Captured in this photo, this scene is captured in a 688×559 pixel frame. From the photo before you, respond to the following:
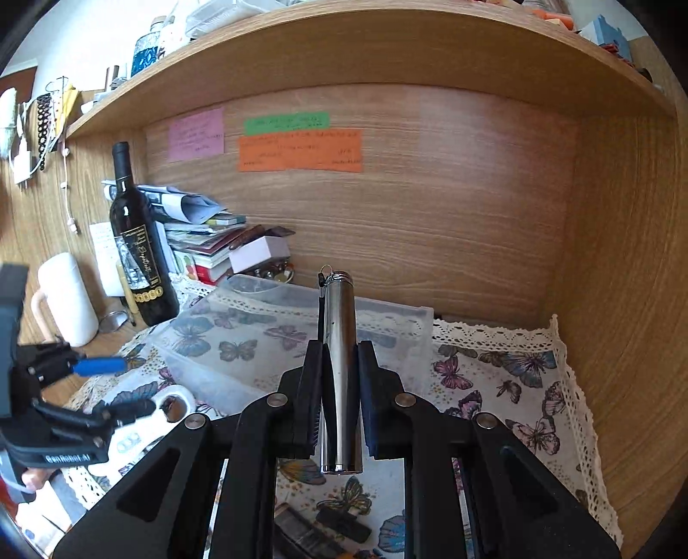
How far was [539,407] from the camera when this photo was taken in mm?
219

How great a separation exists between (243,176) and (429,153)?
29.8cm

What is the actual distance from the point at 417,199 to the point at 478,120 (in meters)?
0.149

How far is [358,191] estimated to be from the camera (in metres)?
0.368

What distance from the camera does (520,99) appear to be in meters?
0.219

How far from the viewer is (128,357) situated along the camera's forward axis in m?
0.282

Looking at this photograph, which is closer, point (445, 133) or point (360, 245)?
point (445, 133)

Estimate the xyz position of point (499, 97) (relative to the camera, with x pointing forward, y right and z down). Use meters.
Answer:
(0.235, 0.213, -0.248)

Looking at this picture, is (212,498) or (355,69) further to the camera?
(355,69)

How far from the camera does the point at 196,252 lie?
1.179 ft

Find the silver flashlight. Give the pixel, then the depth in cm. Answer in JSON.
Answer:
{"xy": [340, 370], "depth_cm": 10.3}

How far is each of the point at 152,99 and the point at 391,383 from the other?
0.391m

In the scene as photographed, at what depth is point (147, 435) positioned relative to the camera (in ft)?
0.578

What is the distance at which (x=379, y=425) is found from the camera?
0.071 meters

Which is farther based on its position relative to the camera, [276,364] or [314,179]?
[314,179]

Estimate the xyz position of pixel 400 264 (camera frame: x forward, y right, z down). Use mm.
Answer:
(402, 97, -32)

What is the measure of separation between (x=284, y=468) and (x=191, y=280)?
30.7 centimetres

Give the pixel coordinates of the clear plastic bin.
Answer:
(301, 336)

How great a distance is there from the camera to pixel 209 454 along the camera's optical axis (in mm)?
58
